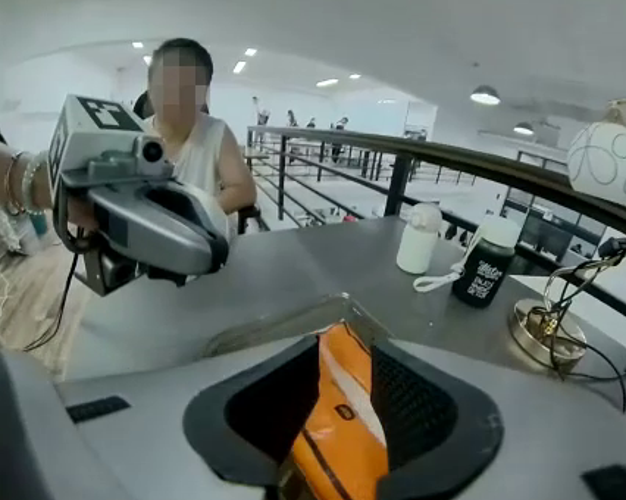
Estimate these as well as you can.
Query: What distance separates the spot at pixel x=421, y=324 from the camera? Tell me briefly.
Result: About 302 millimeters.
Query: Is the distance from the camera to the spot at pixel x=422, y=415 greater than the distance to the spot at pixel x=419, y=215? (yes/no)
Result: no
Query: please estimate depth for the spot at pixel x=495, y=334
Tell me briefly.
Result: Around 275 millimeters.
